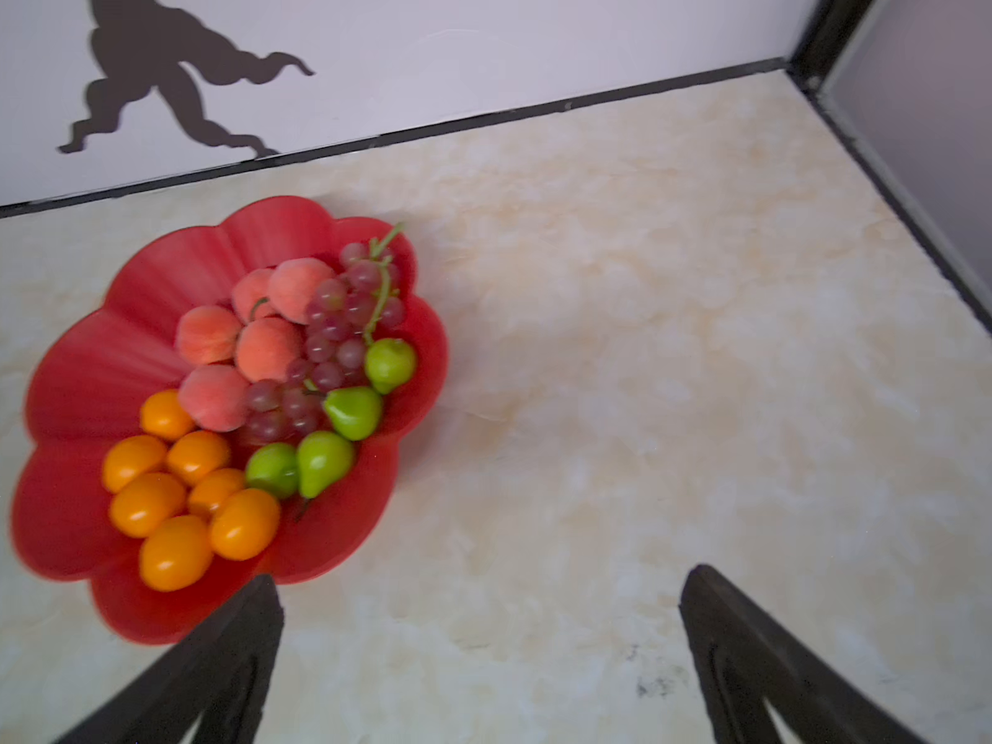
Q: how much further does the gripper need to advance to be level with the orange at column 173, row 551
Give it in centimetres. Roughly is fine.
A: approximately 8 centimetres
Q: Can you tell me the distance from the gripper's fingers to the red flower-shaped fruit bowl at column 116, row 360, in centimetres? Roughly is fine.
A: approximately 31 centimetres
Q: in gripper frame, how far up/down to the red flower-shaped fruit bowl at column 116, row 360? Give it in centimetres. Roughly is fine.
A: 4 centimetres down
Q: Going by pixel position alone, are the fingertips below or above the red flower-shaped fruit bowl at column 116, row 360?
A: below
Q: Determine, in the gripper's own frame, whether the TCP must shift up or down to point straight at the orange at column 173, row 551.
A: down
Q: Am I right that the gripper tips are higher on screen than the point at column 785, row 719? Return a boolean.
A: true
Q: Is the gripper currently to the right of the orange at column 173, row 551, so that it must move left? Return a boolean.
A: true
